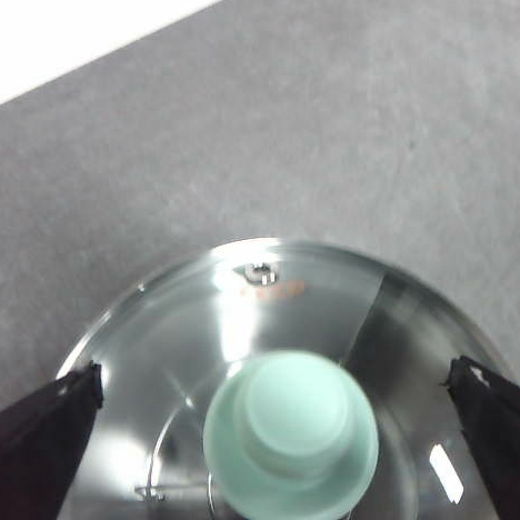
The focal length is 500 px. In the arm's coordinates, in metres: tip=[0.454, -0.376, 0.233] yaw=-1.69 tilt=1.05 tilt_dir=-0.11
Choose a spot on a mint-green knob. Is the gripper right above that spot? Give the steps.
Mint-green knob: at (292, 433)
Spot straight below the gripper: (281, 386)
Offset right in the image ≈ 0.002 m
Offset up in the image ≈ -0.010 m
Image right, in the arm's axes = (cos(yaw), sin(yaw)) = (cos(-1.69), sin(-1.69)) = (-0.119, -0.993)
Image up, in the arm's axes = (-sin(yaw), cos(yaw)) = (0.993, -0.119)
Move = offset right × image right + offset up × image up = 0.002 × (-0.119, -0.993) + (-0.010) × (0.993, -0.119) = (-0.010, -0.001) m
Target = tip + move = (0.454, -0.376) + (-0.010, -0.001) = (0.444, -0.377) m
Distance to move = √((-0.010)² + (-0.001)²) = 0.010 m
Lined up (within 0.02 m)? 0.010 < 0.02, so yes
